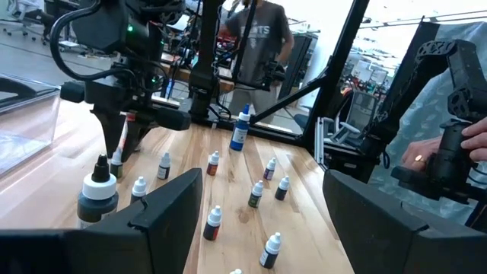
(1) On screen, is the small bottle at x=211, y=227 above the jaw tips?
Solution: no
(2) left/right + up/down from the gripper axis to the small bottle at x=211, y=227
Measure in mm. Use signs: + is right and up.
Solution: (-54, -159)
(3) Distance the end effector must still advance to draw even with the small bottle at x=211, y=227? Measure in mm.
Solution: 161
